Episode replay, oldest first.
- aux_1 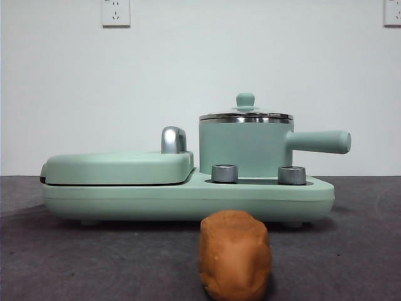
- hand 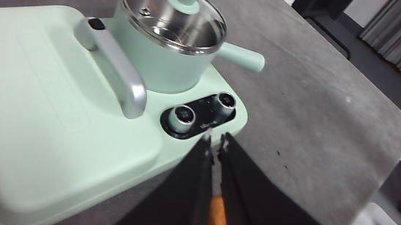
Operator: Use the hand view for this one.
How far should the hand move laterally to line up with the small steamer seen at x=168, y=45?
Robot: 2.4 inches left.
